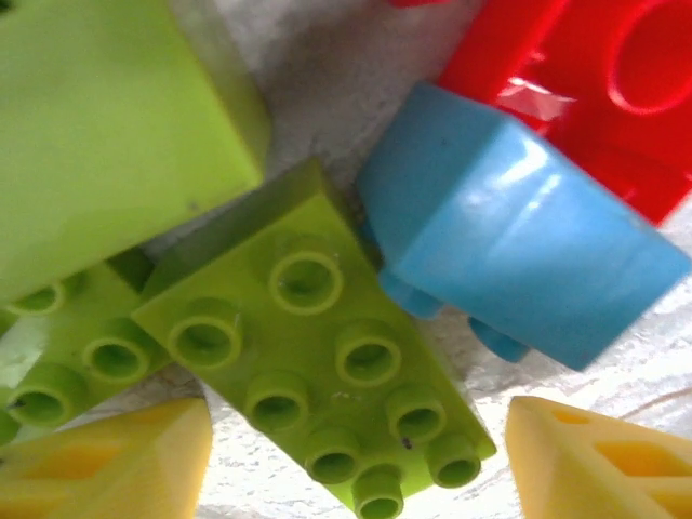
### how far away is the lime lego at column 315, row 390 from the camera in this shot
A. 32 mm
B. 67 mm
B

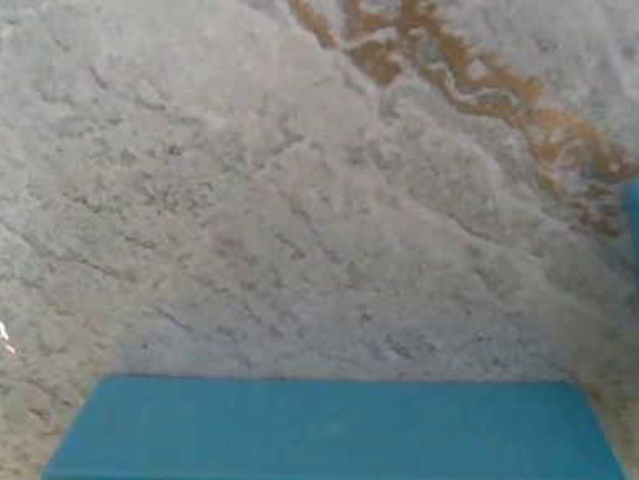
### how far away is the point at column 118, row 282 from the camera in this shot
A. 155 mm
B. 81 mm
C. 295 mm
B

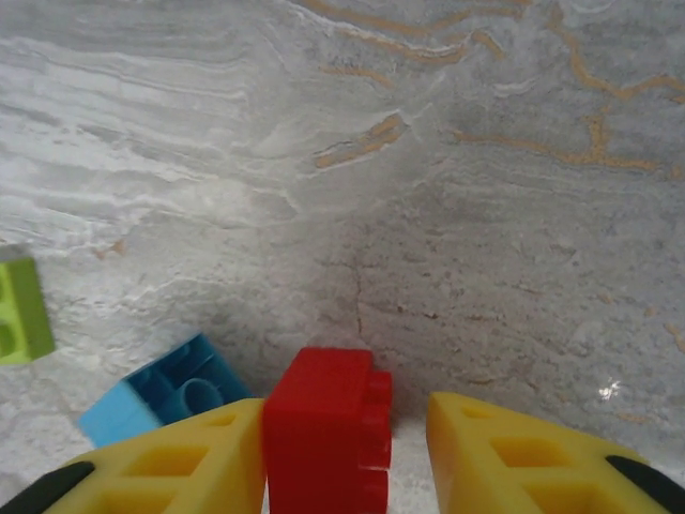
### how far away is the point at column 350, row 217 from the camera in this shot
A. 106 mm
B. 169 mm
A

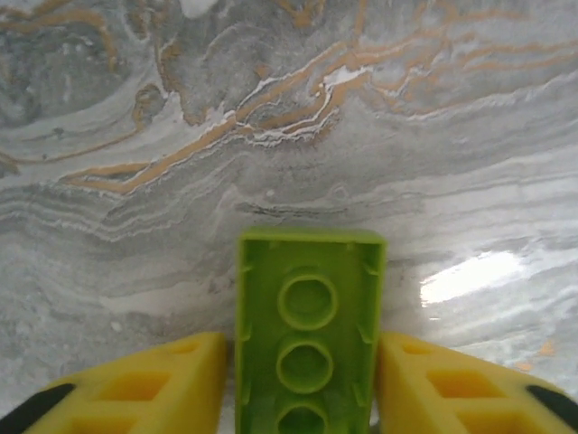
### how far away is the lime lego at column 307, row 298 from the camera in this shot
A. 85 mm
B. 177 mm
A

